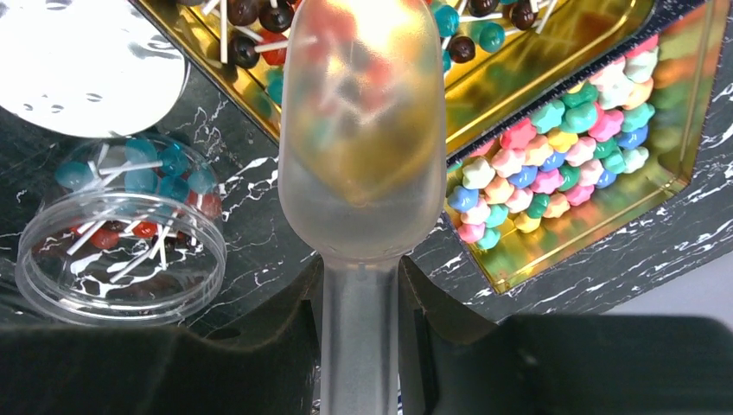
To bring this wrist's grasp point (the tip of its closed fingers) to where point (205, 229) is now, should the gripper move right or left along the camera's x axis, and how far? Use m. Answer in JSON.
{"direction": "left", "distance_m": 0.074}

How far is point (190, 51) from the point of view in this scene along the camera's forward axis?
0.423 feet

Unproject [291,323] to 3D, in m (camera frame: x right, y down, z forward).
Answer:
(-0.016, 0.023, 0.078)

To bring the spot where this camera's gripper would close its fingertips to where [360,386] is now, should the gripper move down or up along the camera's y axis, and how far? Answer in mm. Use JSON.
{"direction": "down", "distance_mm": 35}

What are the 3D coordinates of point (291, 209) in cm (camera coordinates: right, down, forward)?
(-2.4, -0.1, 11.8)

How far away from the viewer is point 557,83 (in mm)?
178

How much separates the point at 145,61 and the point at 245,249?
141 mm

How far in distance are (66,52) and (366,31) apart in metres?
0.13

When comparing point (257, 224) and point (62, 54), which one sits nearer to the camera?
point (62, 54)

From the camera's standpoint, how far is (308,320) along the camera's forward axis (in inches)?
3.36

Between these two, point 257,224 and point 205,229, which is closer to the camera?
point 205,229

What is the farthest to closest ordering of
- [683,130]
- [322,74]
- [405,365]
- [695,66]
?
[683,130] → [695,66] → [322,74] → [405,365]

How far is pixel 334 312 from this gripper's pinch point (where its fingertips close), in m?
0.04

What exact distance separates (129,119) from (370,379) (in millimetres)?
159

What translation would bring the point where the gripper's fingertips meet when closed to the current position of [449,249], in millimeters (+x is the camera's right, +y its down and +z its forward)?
(76, 15, 191)

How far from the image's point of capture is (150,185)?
179 mm

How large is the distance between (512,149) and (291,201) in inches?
7.33

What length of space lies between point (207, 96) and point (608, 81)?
24.0cm

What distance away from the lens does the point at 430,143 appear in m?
0.12

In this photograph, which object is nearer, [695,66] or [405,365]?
[405,365]

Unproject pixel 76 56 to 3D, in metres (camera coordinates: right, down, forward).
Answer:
(-0.120, -0.064, 0.153)

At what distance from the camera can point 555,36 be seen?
0.20 m

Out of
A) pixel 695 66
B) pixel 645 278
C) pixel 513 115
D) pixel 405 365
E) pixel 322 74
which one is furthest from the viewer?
pixel 645 278

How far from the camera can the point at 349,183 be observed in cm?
11.4

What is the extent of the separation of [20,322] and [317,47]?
294 millimetres

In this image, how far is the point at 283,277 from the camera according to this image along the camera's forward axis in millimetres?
299

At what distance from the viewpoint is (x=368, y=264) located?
0.12 meters
